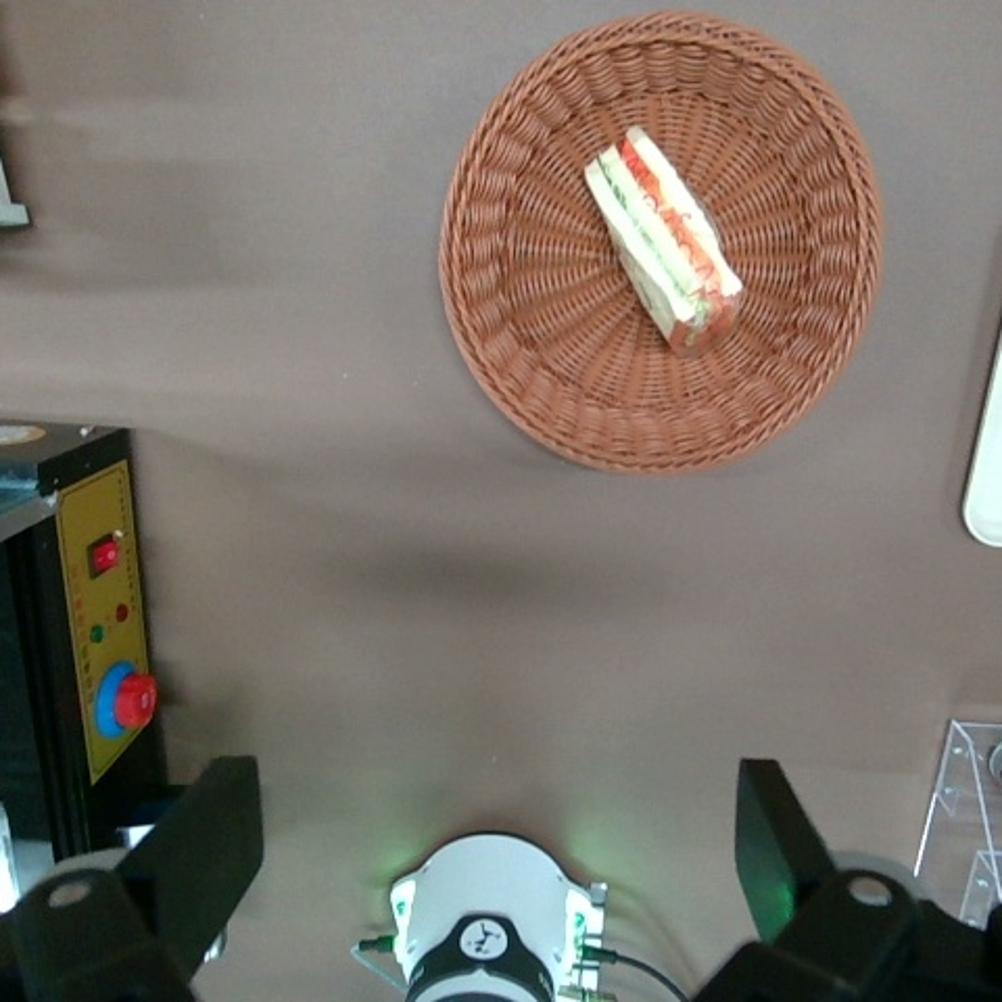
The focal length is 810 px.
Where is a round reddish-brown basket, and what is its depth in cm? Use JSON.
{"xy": [518, 316], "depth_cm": 58.9}
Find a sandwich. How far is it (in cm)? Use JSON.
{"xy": [666, 234], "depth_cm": 48.8}
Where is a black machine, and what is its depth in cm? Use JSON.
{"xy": [80, 629], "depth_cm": 59.4}
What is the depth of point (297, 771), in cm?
73.2
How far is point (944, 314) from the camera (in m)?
0.601
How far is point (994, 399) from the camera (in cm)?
61.8
